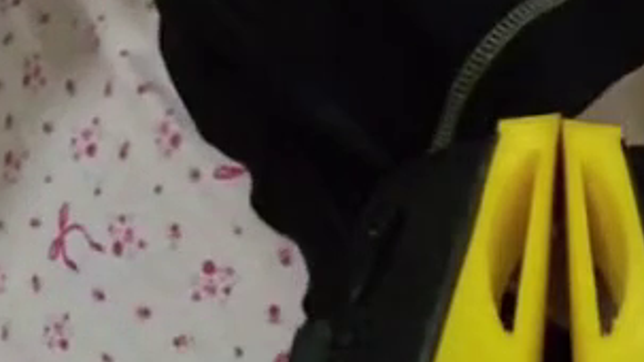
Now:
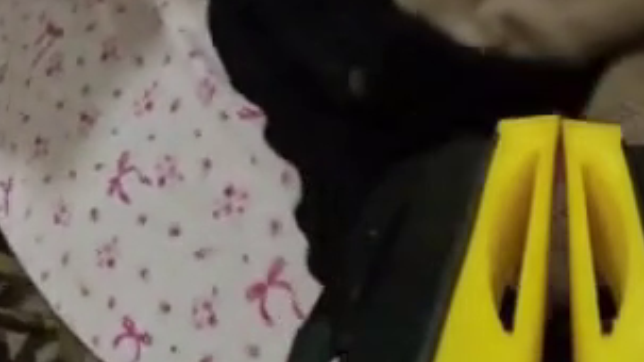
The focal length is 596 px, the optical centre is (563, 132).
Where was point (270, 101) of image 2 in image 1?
[254, 158]
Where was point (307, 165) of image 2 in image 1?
[307, 241]
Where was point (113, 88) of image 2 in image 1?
[42, 121]
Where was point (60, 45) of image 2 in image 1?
out of view
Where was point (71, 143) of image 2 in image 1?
out of view
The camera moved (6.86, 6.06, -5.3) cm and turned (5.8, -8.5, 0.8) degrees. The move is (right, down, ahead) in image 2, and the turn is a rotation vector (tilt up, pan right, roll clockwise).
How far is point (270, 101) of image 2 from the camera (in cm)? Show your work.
Same point in image 1: (254, 158)
Lens distortion: too large to triangulate
Depth ≈ 32.9 cm
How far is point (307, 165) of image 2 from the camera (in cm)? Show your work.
Same point in image 1: (307, 241)
Lens distortion: too large to triangulate
Depth ≈ 31.2 cm
